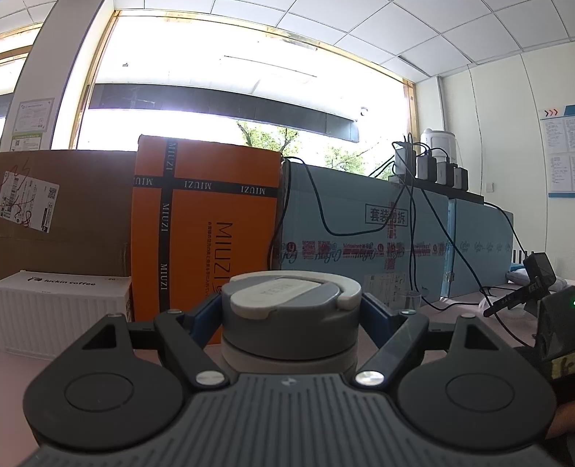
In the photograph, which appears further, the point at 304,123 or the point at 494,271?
the point at 304,123

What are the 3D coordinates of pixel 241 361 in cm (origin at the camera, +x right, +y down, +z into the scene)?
(-2.1, 5.7, 11.1)

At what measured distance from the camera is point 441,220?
590 millimetres

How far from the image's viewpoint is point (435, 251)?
0.581 m

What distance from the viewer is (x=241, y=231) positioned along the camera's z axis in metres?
0.364

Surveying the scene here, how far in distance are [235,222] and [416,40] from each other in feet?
8.457

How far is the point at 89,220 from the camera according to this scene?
319 mm

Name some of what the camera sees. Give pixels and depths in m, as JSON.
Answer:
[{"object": "container", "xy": [290, 317], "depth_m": 0.106}, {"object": "pale blue box", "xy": [360, 226], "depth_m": 0.471}, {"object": "orange MIUZI box", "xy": [205, 230], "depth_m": 0.340}, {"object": "grey lid", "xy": [289, 294], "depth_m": 0.120}, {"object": "white luckin coffee box", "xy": [63, 310], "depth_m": 0.223}]

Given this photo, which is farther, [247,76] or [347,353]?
[247,76]

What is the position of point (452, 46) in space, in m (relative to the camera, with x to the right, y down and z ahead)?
(1.511, -1.719, 1.707)

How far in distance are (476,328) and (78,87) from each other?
2.246 metres

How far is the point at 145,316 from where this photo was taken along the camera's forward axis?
31.3 centimetres

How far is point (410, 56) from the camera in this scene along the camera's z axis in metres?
2.092

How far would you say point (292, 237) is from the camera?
1.332 feet

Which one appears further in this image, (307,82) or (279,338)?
(307,82)

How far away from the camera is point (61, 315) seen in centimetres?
22.2

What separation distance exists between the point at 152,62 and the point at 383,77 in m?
2.649

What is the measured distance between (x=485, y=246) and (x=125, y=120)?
139.18 inches
